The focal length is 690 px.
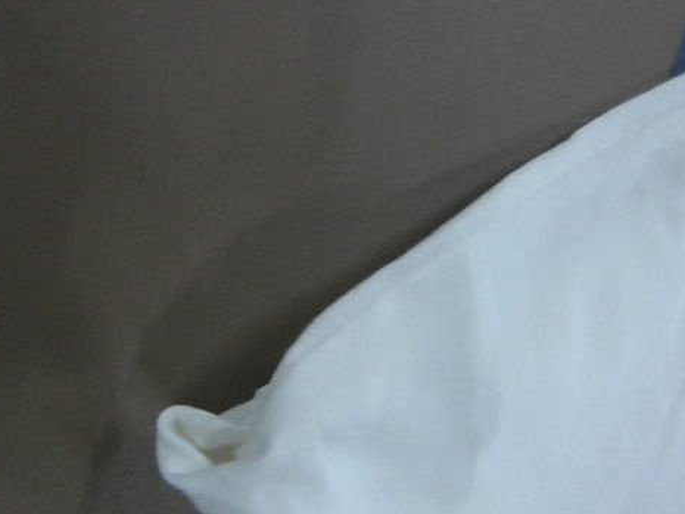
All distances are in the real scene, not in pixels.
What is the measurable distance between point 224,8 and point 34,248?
0.242 ft

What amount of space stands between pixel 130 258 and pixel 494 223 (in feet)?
0.323

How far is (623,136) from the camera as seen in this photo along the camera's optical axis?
20.5 centimetres

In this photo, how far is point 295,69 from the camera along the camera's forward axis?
0.173 meters

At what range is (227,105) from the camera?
168mm

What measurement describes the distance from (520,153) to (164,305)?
10.7cm

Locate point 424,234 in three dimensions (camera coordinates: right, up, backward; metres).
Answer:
(0.022, 0.006, -0.189)

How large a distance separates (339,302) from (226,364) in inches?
1.29

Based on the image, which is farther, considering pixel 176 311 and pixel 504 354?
pixel 504 354

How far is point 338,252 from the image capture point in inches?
7.13

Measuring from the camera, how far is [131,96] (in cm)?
16.1

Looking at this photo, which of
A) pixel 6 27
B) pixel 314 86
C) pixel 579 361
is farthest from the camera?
pixel 579 361

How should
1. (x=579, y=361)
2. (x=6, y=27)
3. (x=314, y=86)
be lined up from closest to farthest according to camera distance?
(x=6, y=27) → (x=314, y=86) → (x=579, y=361)

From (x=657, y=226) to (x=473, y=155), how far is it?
6.4 cm

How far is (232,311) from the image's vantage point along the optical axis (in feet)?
0.570

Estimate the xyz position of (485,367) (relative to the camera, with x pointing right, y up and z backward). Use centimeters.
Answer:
(3.9, -3.0, -19.2)

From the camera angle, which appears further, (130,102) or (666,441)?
(666,441)

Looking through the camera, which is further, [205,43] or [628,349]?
[628,349]

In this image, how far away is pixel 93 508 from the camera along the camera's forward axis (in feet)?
0.549

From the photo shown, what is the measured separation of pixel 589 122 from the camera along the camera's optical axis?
0.201m

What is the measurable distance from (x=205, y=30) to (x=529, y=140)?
95 mm

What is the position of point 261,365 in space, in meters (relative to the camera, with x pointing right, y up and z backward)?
(-0.021, -0.028, -0.177)

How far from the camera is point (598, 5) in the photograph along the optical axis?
0.198 meters
